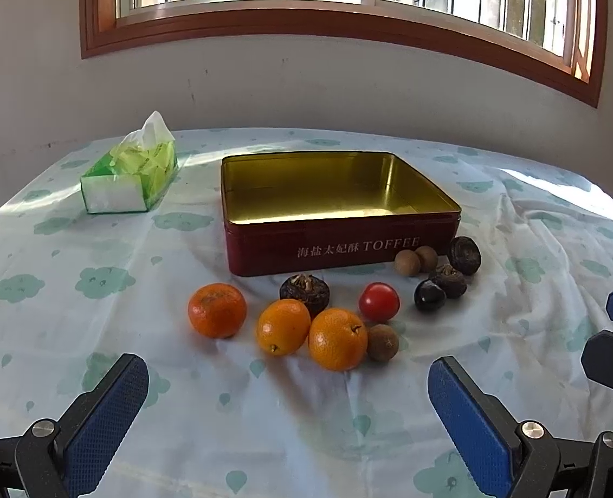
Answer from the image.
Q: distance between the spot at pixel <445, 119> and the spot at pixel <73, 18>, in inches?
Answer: Around 41.7 in, point to point.
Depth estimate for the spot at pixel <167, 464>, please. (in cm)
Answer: I'd say 14.7 cm.
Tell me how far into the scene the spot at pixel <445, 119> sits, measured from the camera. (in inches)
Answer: Around 30.6 in.
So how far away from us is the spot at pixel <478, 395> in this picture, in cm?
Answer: I'd say 8.2 cm.
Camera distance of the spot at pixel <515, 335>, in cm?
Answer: 23.9 cm, roughly.
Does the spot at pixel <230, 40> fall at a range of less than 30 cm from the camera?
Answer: No
